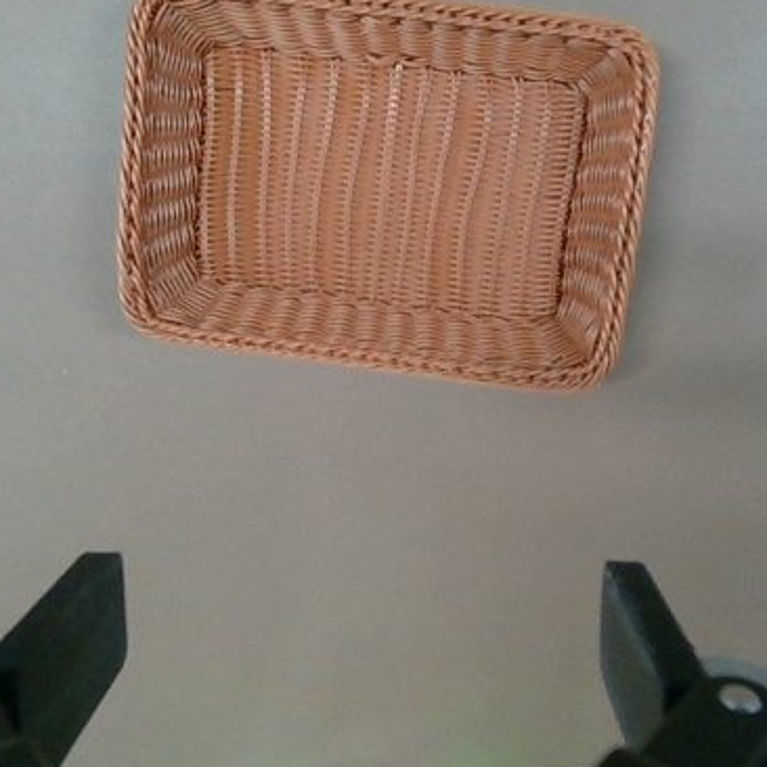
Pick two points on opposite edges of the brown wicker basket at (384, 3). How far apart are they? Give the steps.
True size ≈ 34.3 cm
Edges: (122, 148), (641, 213)
Size in the image = √((641 − 122)² + (213 − 148)²) = 523 px
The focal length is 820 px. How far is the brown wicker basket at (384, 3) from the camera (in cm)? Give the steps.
Depth = focal length × true size ÷ size in the image = 820 × 34.3 ÷ 523 = 53.8 cm
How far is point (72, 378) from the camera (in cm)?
62.8
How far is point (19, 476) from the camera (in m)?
0.64
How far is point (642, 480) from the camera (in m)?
0.63
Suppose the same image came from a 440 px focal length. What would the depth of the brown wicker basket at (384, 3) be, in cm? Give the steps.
Depth = focal length × true size ÷ size in the image = 440 × 34.3 ÷ 523 = 28.9 cm
